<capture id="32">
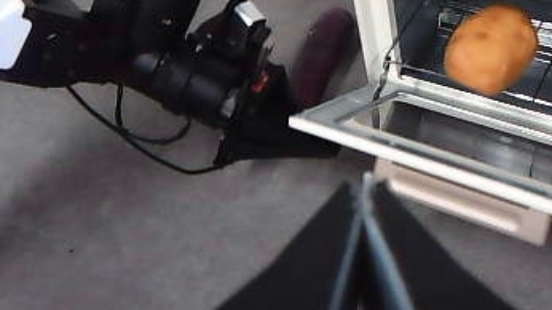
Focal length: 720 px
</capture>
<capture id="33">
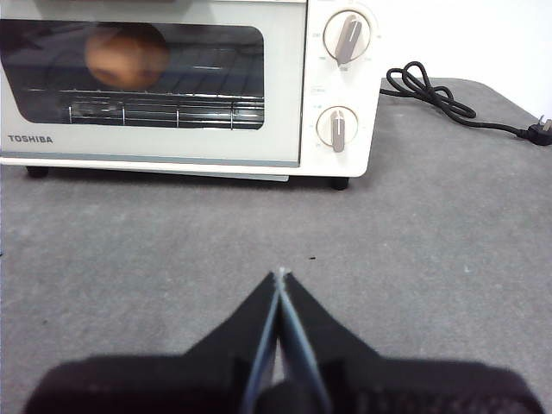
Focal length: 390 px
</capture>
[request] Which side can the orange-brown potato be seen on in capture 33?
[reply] Left.
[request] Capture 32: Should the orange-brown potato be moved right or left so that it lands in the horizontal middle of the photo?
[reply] Left.
